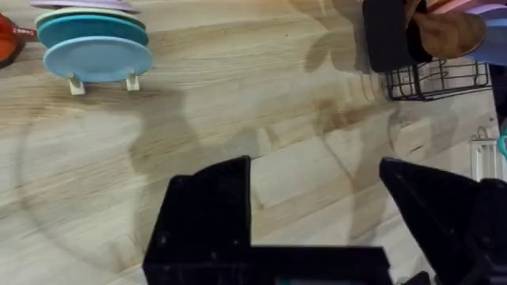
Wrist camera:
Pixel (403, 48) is 11.6 cm above the table.
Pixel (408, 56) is 12.3 cm above the table.
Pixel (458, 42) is 21.0 cm above the table.
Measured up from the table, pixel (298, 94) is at 0.0 cm.
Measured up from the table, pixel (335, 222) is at 0.0 cm.
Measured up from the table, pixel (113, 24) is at 12.1 cm.
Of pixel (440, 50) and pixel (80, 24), pixel (80, 24) is lower.
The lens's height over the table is 45.0 cm.
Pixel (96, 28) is 12.3 cm above the table.
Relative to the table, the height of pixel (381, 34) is 7.4 cm.
